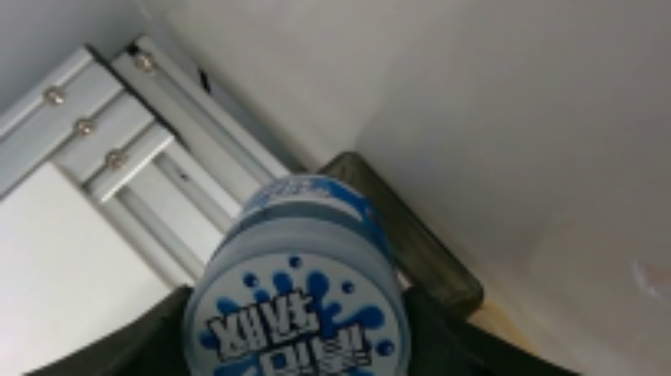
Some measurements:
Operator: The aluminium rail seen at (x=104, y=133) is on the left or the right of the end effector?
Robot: left
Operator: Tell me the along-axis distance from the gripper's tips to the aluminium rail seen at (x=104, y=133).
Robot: 14.5 cm
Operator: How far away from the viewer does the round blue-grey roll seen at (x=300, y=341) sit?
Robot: 12.0 cm
